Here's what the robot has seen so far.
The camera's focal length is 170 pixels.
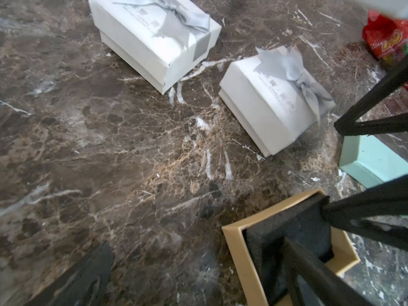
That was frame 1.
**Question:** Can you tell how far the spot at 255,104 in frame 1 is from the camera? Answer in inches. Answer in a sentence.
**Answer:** The spot at 255,104 in frame 1 appears at a camera distance of 5.4 inches.

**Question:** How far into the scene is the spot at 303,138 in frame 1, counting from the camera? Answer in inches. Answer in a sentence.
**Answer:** The z-distance from the camera to the spot at 303,138 in frame 1 is 7.2 inches.

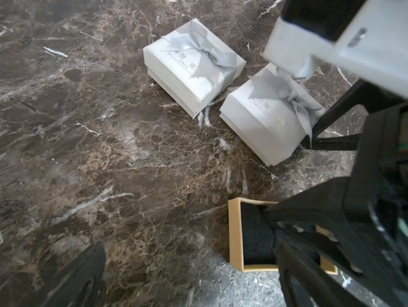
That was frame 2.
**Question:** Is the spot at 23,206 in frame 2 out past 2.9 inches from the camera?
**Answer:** yes

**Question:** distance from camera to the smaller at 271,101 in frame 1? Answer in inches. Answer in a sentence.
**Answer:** From the look of it, the smaller at 271,101 in frame 1 is 5.1 inches from the camera.

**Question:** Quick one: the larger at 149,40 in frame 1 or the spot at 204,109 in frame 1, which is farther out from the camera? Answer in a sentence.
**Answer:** Checking the spot at 204,109 in frame 1 against the larger at 149,40 in frame 1, the farther from the camera turns out to be the spot at 204,109 in frame 1.

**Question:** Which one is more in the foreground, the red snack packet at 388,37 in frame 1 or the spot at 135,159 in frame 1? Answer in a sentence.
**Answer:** Of the red snack packet at 388,37 in frame 1 and the spot at 135,159 in frame 1, the camera is closer to the spot at 135,159 in frame 1.

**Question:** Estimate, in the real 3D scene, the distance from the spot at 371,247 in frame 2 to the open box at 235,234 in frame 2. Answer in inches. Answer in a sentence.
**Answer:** The distance separating the spot at 371,247 in frame 2 and the open box at 235,234 in frame 2 is roughly 3.1 inches.

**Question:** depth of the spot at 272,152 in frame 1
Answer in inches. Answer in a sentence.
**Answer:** The estimated depth of the spot at 272,152 in frame 1 from the camera is 5.7 inches.

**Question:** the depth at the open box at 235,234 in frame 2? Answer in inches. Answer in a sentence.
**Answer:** The distance between the lens and the open box at 235,234 in frame 2 is 5.4 inches.

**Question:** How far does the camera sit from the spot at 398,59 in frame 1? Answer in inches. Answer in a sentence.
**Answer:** Relative to the camera, the spot at 398,59 in frame 1 sits at a depth of 11.5 inches.

